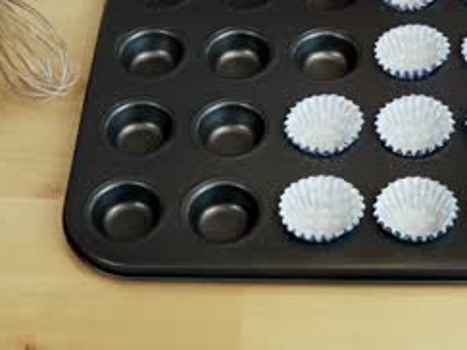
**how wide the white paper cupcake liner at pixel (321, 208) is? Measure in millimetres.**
56 mm.

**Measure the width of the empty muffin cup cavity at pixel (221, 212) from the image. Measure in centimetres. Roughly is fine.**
5 cm.

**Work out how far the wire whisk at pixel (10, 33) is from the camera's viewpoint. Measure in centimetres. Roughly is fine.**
118 cm.

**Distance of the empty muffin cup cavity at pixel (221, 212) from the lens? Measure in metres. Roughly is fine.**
1.08 m.

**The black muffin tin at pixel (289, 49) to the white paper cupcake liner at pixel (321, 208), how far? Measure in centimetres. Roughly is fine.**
14 cm.

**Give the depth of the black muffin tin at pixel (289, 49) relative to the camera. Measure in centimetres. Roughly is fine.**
114 cm.

